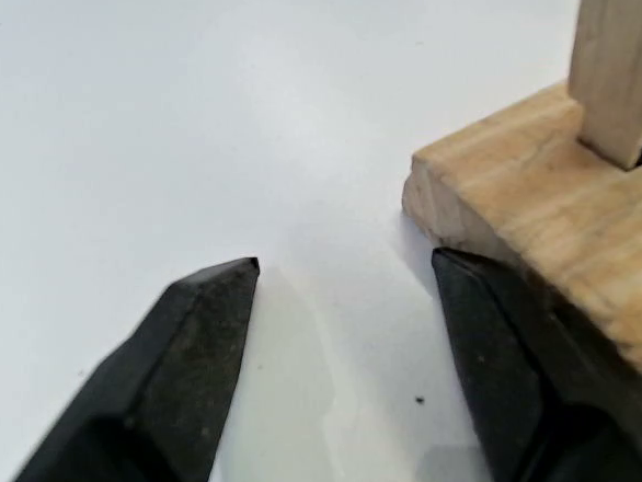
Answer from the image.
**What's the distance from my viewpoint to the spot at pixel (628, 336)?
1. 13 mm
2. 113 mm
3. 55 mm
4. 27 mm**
3. 55 mm

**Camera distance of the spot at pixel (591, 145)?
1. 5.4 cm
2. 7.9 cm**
2. 7.9 cm

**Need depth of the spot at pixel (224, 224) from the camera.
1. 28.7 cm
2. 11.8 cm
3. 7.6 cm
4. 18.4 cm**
2. 11.8 cm

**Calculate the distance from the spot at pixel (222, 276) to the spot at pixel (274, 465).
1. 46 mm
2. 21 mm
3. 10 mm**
1. 46 mm

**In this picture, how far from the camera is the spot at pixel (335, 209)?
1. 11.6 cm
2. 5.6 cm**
1. 11.6 cm

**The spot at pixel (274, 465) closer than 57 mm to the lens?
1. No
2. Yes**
1. No

